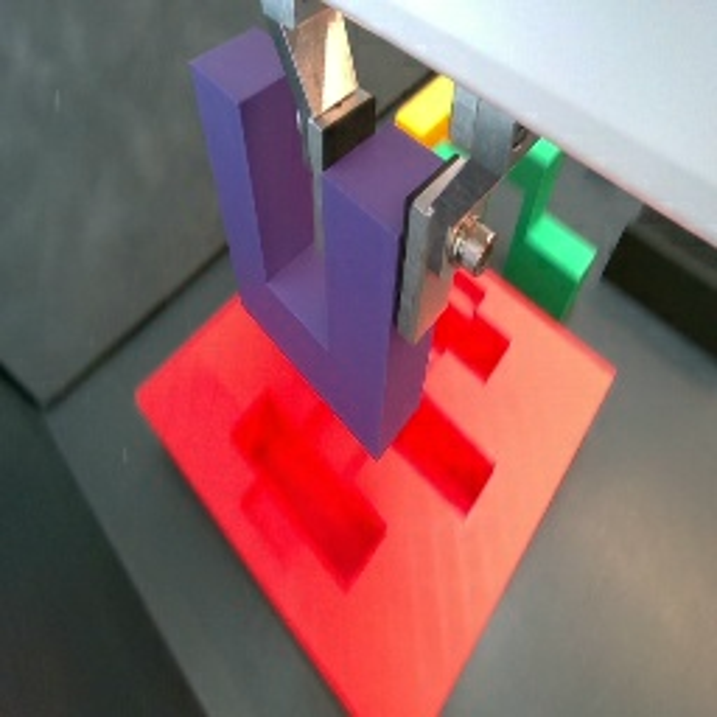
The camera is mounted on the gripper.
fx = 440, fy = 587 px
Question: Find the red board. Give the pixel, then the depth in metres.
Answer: 449,603, 0.23 metres

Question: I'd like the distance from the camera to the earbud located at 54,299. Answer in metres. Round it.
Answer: Earbud not found

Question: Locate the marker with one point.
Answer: Not in this picture

